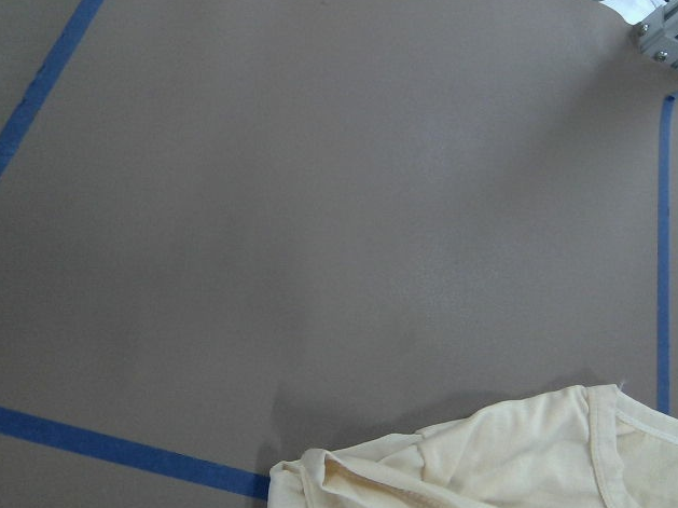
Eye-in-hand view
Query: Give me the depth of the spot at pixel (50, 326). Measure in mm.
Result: The camera is 225 mm from the spot at pixel (50, 326).
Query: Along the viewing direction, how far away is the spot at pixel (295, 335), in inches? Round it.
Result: I'd estimate 10 in.
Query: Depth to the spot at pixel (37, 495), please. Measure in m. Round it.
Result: Maybe 0.20 m.
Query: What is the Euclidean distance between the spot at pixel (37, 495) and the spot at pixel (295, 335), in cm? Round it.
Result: It's about 13 cm.
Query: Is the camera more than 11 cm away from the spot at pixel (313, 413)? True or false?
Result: true
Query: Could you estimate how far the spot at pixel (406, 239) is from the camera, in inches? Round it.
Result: About 12 in.
